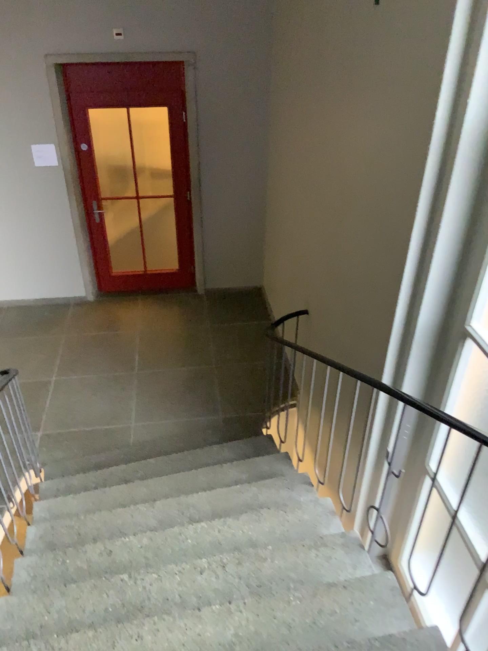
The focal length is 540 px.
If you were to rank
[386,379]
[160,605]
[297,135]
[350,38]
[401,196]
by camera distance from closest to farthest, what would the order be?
[160,605] → [401,196] → [386,379] → [350,38] → [297,135]

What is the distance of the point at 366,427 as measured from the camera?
8.82ft

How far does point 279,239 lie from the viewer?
4.97 meters

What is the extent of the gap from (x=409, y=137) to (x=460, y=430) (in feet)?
3.94

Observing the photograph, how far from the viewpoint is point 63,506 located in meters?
3.22

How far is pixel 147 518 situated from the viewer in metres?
2.93

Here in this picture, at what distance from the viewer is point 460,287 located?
236cm

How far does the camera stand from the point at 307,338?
4.18 meters

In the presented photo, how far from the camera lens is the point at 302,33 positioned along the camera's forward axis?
3805mm

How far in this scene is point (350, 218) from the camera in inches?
121

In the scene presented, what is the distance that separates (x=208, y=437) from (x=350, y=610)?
7.47 feet

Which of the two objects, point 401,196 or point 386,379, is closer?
point 401,196

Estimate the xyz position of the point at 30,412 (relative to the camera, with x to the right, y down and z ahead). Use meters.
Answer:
(-1.72, 0.75, 4.37)

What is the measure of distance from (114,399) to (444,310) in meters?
3.09

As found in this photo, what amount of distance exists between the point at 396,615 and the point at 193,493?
144 cm

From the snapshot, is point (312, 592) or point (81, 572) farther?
point (81, 572)

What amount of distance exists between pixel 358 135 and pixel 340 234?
633 millimetres

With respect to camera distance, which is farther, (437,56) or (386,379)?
(386,379)

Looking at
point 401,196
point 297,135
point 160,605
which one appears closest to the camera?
point 160,605

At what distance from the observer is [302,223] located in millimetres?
4172

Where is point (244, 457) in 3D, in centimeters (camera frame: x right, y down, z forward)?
(1, 94, 367)

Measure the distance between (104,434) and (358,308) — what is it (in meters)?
2.33

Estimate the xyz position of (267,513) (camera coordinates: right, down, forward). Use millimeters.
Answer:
(127, 1038, 2879)
